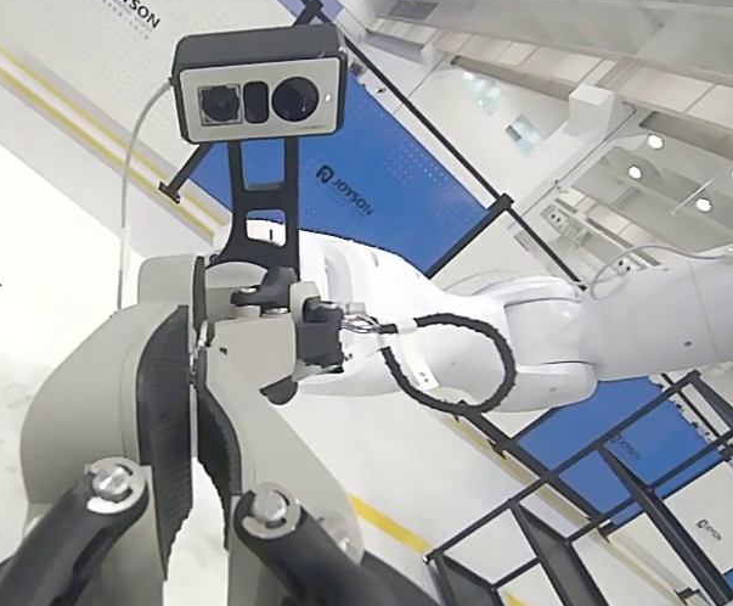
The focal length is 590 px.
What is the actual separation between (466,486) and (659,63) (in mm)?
4041

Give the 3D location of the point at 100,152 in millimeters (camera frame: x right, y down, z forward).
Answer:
(-1268, -749, 2682)

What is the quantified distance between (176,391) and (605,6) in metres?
6.312

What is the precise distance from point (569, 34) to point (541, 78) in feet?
1.580

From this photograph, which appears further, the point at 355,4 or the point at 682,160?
the point at 355,4

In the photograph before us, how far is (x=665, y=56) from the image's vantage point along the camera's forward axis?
5417 mm

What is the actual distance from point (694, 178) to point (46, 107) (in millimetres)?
4862

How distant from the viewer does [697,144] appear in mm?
5350

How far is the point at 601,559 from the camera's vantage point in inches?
146.35

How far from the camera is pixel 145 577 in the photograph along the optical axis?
8.6 cm

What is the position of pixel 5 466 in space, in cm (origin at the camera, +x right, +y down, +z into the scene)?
(-19.1, 8.7, 27.2)

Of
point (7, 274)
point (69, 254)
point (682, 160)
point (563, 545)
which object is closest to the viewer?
point (7, 274)

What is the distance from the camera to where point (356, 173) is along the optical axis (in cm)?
304.3

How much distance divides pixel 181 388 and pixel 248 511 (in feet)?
0.136

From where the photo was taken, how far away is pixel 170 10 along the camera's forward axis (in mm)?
2550

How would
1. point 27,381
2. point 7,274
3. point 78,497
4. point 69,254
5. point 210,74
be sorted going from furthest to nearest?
point 69,254
point 7,274
point 27,381
point 210,74
point 78,497

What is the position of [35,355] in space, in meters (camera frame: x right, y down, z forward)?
(-0.221, 0.033, 0.355)

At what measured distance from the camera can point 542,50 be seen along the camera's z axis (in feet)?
20.062

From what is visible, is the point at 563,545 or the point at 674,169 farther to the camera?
the point at 674,169

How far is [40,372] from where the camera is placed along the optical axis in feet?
1.139

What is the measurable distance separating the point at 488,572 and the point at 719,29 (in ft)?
14.390

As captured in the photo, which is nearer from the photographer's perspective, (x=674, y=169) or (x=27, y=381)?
(x=27, y=381)

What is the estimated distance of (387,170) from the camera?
308.2 cm
